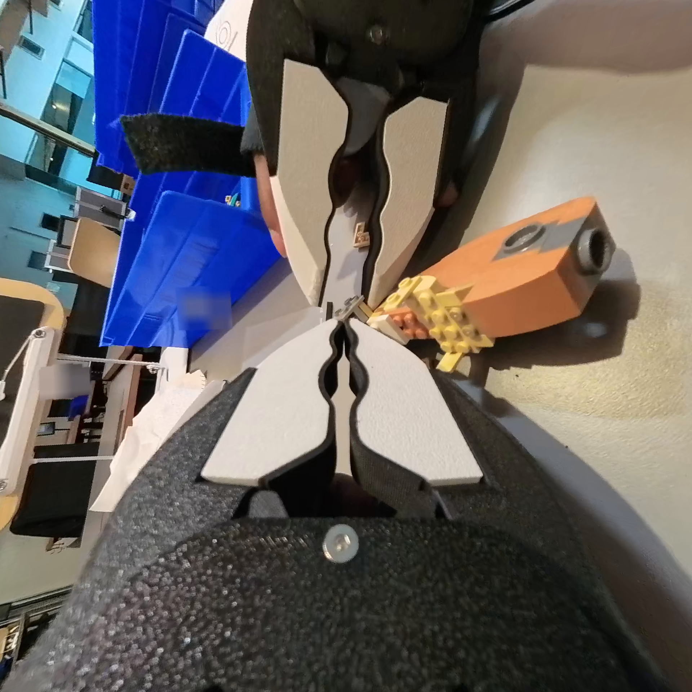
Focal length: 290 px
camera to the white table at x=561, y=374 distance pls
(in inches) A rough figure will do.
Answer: 4 in
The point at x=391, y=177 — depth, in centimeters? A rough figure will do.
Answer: 12 cm
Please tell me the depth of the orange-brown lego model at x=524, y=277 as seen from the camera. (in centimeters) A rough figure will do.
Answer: 8 cm
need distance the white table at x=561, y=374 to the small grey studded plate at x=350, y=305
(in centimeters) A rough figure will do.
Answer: 9 cm
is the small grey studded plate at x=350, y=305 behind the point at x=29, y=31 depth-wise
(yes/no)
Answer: No
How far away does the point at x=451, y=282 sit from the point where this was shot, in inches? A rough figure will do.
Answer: 4 in
